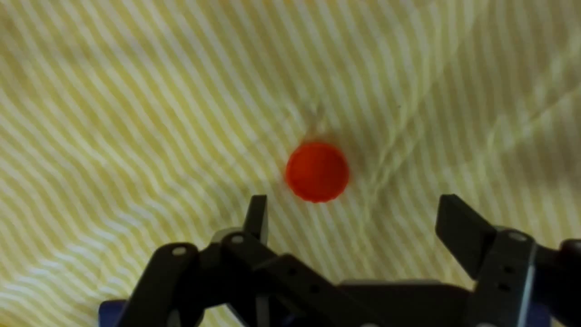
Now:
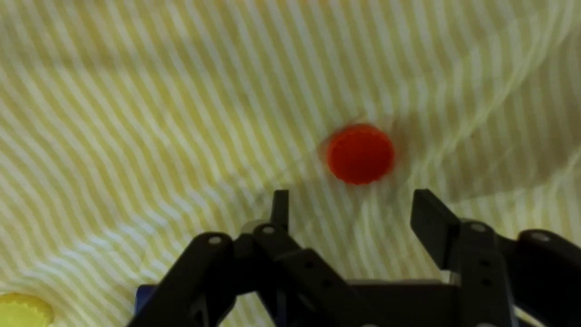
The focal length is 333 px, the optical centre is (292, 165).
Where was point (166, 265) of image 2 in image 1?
[124, 280]
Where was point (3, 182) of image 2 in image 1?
out of view
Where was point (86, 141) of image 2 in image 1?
[22, 168]
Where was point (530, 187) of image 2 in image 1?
[459, 167]
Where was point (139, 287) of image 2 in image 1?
[101, 304]
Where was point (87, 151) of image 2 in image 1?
[25, 178]
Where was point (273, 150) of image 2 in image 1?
[207, 157]
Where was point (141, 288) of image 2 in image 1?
[104, 305]
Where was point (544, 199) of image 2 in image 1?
[474, 177]
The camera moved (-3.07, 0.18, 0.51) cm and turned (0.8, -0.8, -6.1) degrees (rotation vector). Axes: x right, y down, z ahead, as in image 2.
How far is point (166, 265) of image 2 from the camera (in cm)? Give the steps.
In image 1: (124, 280)
Lens distortion: small
With the camera's turn undone = (124, 280) rotated by (-0.8, 0.8, 6.1) degrees = (118, 266)
Disparity in x = 118 - 166 = -48 px
Pixels from centre = 118 - 292 = -174 px
Depth = (focal length * move right - pixels from centre * move ahead) / disparity = (333 * (-3.07) - (-174) * 0.51) / (-48) = (-1022.31 - (-88.74)) / (-48) = -933.57 / (-48) = 19.4 cm
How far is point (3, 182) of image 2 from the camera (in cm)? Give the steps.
In image 1: out of view, so can't triangulate
Depth: about 16.5 cm
